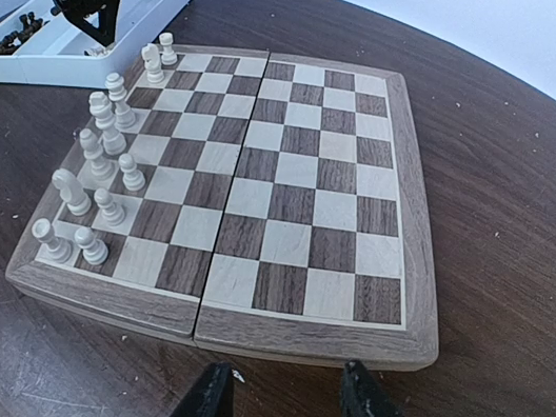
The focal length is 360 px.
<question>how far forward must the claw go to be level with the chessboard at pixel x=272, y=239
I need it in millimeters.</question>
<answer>129 mm.</answer>
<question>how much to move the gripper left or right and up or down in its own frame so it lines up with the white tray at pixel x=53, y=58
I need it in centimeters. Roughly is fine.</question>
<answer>It's 25 cm left and 9 cm up.</answer>
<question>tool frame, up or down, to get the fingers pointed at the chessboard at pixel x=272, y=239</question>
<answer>Shift down.</answer>
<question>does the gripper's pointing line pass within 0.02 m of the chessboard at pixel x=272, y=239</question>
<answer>no</answer>
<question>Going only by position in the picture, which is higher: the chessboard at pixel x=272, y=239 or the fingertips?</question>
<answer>In the picture, the chessboard at pixel x=272, y=239 appears higher than the fingertips.</answer>
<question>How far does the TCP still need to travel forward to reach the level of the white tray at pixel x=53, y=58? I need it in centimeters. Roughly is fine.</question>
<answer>The white tray at pixel x=53, y=58: 29 cm.</answer>
